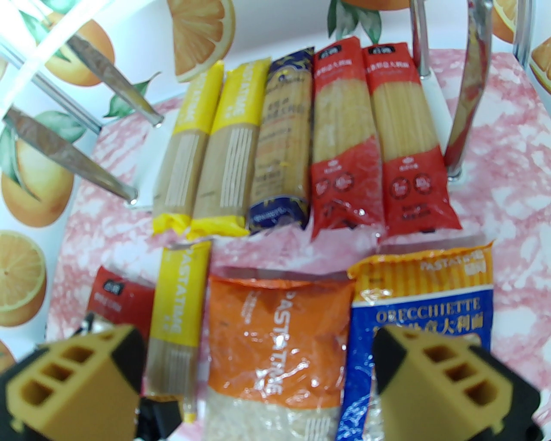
Q: What depth does the camera see the surface at x=85, y=113 at?
A: 75.4 centimeters
Q: Determine whether the surface at x=327, y=364 is positioned farther from the camera than the surface at x=29, y=281. Reply YES or NO.
A: NO
Q: How much distance separates the camera from the surface at x=87, y=237?
A: 57.8 centimeters
